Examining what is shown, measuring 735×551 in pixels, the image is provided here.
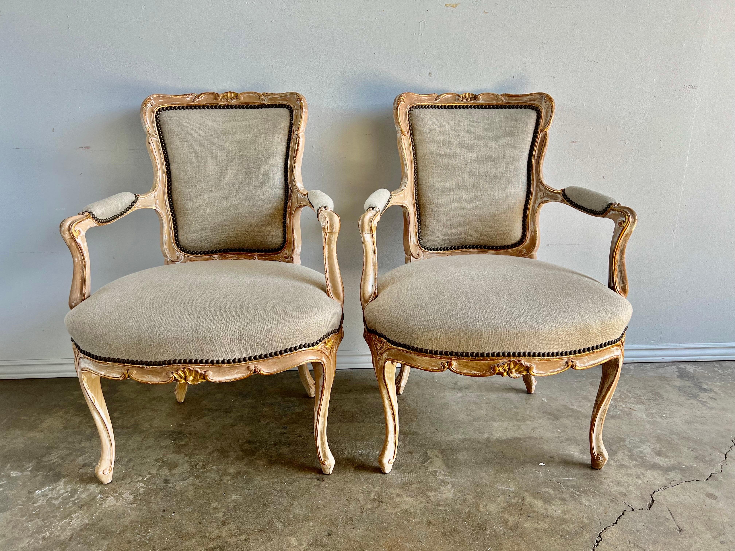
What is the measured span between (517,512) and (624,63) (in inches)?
61.2

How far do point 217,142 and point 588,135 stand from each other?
1325 mm

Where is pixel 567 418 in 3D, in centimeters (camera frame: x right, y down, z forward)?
(67, 48, 176)

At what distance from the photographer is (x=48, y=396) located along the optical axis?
1950 millimetres

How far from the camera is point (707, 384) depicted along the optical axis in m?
1.99

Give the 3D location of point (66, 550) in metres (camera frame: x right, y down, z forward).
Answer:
(-0.70, 0.64, 1.22)

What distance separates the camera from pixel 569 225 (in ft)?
6.65

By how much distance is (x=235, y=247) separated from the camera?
68.7 inches

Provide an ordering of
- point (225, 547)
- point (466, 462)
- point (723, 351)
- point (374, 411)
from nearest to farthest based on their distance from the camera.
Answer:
point (225, 547), point (466, 462), point (374, 411), point (723, 351)

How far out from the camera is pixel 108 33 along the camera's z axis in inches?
70.1

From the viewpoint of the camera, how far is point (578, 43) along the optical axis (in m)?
1.84

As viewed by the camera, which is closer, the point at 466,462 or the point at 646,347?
the point at 466,462

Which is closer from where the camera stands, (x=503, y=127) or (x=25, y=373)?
(x=503, y=127)

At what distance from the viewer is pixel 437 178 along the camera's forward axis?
5.67ft

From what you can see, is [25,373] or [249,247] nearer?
[249,247]

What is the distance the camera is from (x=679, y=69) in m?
1.88

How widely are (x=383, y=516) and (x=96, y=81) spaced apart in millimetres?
1693

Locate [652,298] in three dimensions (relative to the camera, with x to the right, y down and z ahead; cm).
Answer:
(116, 9, 213)

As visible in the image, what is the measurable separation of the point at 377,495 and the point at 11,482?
1020 mm

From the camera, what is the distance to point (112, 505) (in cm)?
137

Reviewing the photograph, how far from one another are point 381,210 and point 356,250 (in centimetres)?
58

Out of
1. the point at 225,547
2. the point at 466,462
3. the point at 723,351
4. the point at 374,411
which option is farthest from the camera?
the point at 723,351

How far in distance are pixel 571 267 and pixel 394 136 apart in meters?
0.88
